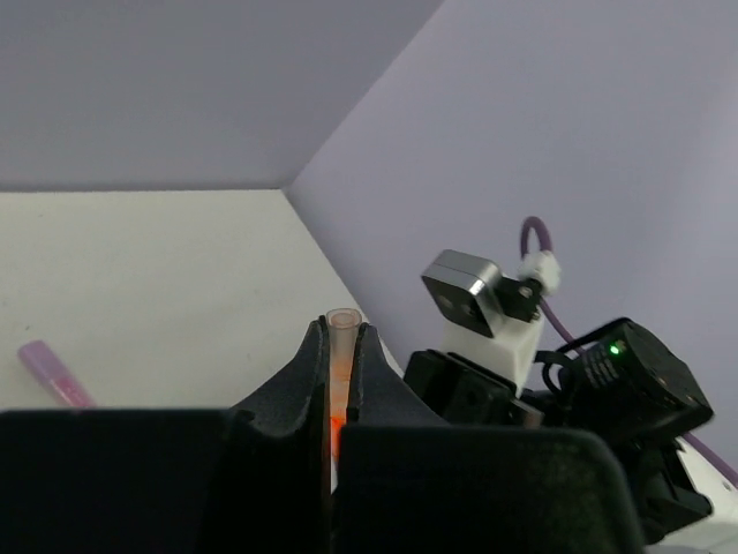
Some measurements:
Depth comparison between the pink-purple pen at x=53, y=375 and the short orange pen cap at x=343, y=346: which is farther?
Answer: the pink-purple pen
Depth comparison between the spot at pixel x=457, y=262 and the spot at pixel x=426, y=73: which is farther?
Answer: the spot at pixel x=426, y=73
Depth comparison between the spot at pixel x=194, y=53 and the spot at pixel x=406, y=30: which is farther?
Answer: the spot at pixel x=406, y=30
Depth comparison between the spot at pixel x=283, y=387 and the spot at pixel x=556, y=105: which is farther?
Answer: the spot at pixel x=556, y=105
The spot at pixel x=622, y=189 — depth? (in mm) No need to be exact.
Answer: 650mm
